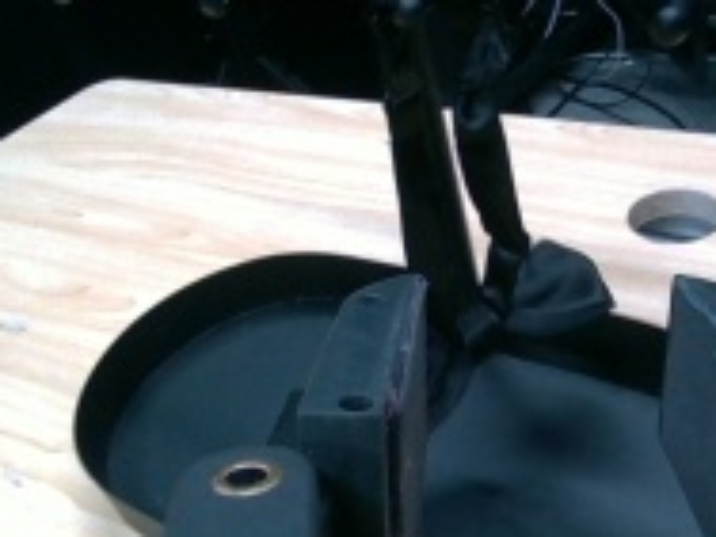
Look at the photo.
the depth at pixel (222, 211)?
53.5cm.
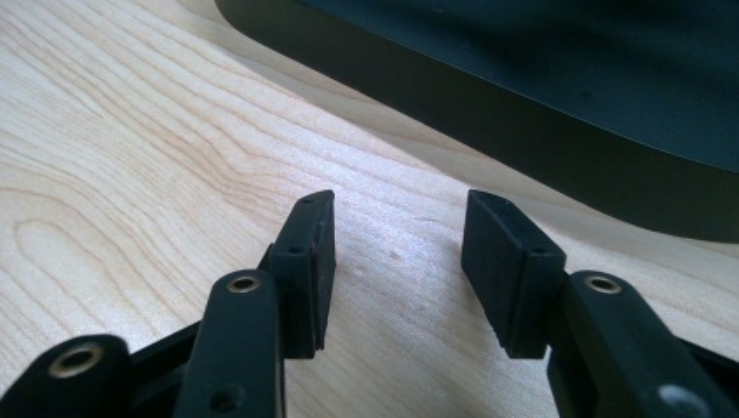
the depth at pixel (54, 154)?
13.7cm.
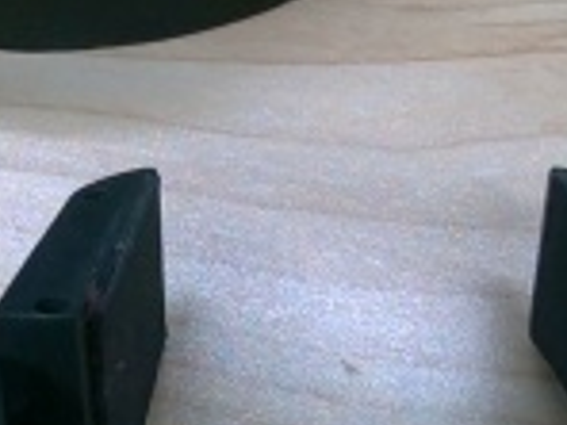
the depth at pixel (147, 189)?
9.2cm.
